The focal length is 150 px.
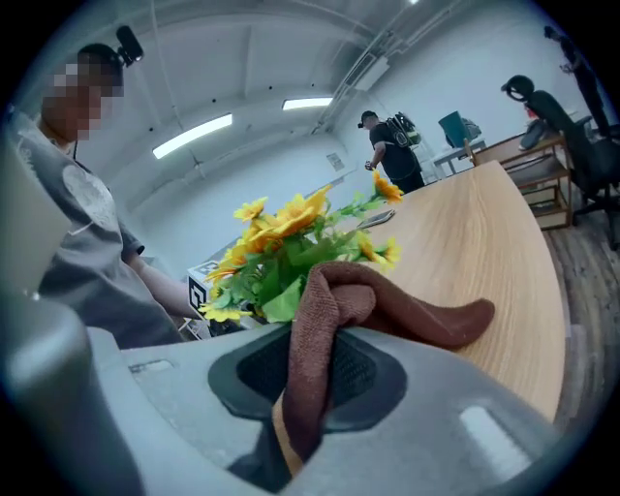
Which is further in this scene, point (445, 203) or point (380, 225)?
point (380, 225)

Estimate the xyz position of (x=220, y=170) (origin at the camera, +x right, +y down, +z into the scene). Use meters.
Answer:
(-2.136, -1.819, 2.838)

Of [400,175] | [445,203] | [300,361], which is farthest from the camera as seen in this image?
[400,175]

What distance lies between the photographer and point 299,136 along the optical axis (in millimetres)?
3575

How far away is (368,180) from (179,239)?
535.4 centimetres

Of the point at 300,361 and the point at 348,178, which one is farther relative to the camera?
the point at 348,178

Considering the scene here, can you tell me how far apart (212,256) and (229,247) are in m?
0.407

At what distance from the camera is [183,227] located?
2529 millimetres

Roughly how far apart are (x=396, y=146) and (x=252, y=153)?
3.290 meters

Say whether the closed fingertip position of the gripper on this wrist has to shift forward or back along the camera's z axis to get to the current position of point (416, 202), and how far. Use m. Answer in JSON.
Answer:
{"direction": "forward", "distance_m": 0.331}

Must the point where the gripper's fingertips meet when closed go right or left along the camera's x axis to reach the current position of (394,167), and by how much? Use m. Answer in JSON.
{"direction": "right", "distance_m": 0.945}

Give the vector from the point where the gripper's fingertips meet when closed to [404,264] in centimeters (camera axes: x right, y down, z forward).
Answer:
(15.9, -2.6, 11.0)

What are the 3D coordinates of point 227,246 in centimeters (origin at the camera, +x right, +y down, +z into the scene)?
(-184.4, -4.9, 291.0)

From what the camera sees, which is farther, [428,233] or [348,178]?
[348,178]

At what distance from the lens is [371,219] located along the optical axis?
0.579m

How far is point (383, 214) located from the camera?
531 millimetres

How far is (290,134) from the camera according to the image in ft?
10.299

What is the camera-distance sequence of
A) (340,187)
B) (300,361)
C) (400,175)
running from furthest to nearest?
(340,187) > (400,175) > (300,361)

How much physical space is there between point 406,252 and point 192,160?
3.444 meters

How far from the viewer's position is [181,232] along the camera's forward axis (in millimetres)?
2510

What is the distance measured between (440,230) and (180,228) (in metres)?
3.849

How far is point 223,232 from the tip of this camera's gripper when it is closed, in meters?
3.407

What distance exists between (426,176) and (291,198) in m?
3.463

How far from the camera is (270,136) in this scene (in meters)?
2.851

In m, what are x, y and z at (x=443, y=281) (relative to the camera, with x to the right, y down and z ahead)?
(0.156, 0.039, 0.136)

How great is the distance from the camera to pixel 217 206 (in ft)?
9.305

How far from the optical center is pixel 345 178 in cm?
411.3
